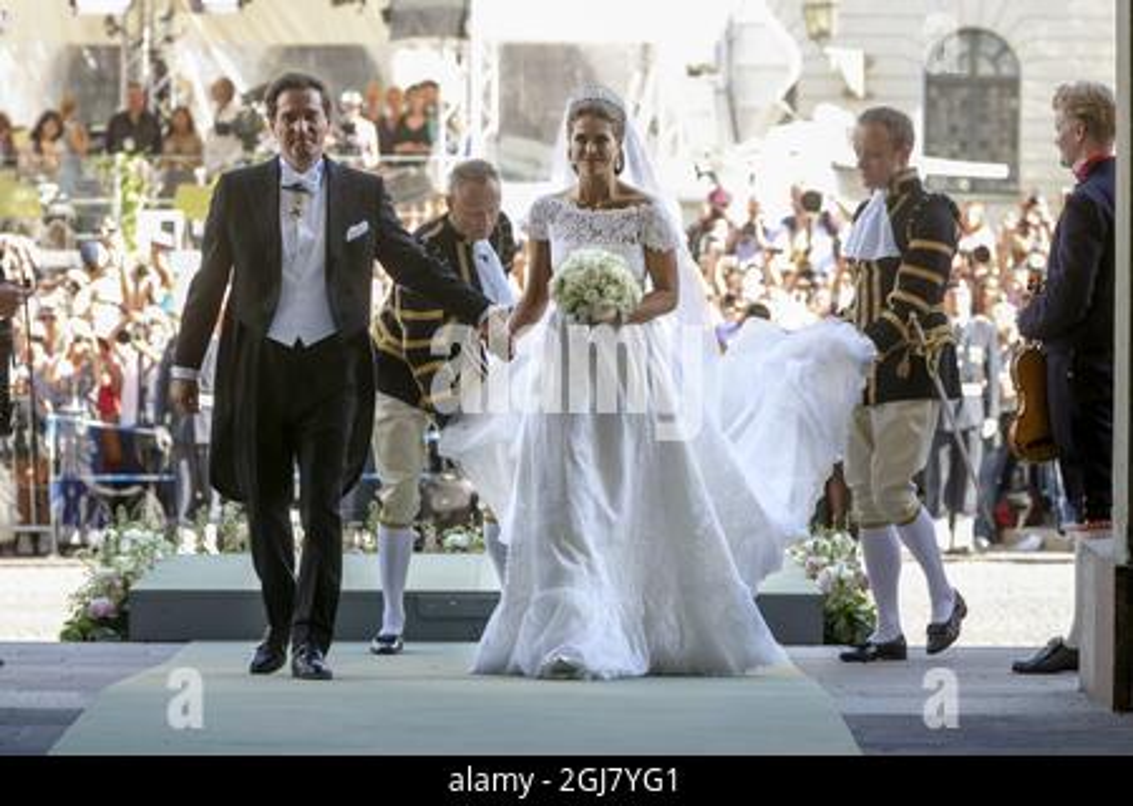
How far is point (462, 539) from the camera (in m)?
16.61
